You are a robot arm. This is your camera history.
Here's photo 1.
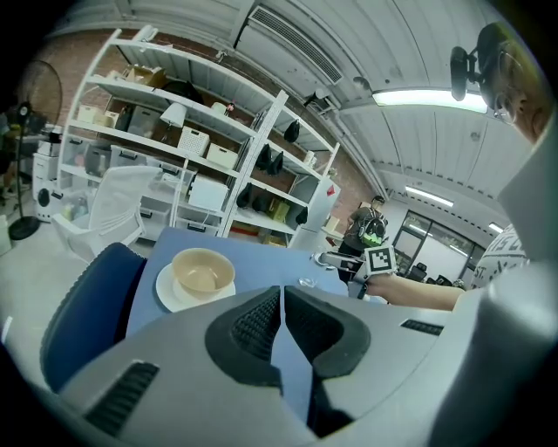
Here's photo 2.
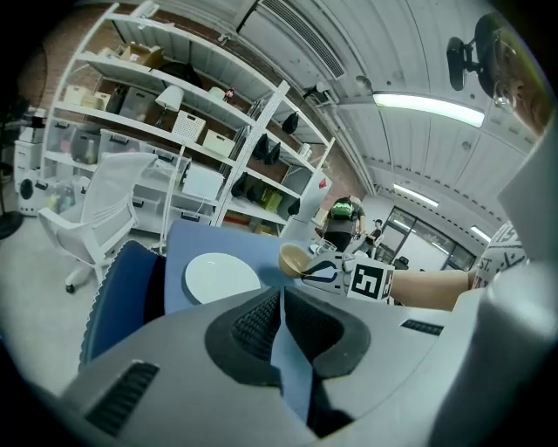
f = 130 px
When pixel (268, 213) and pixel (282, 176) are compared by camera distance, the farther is pixel (282, 176).
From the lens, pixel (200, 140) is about 1.32 m away.
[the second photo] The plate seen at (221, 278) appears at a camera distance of 0.25 m.
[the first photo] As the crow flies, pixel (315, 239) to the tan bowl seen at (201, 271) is 2.14 m.
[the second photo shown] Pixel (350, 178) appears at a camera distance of 3.48 m.
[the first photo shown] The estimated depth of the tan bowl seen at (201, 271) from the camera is 0.24 m.
